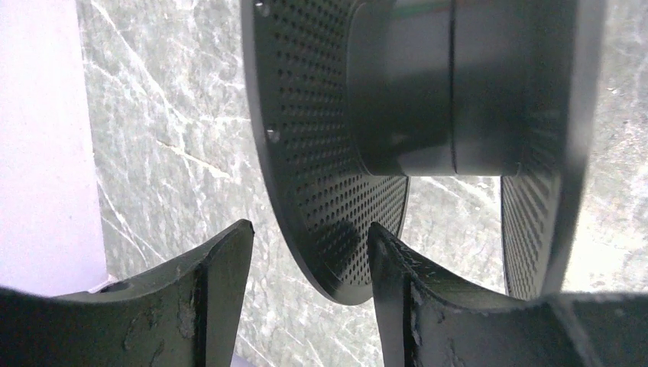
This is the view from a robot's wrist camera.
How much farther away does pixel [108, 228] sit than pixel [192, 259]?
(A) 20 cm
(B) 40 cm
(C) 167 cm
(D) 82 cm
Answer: B
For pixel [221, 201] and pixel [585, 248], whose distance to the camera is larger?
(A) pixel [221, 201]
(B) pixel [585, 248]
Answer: A
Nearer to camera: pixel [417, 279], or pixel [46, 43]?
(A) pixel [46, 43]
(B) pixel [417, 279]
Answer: B
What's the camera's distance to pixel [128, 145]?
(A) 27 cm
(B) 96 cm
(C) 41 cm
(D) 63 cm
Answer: C
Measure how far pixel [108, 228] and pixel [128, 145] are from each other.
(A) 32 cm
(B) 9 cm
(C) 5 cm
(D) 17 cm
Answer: D
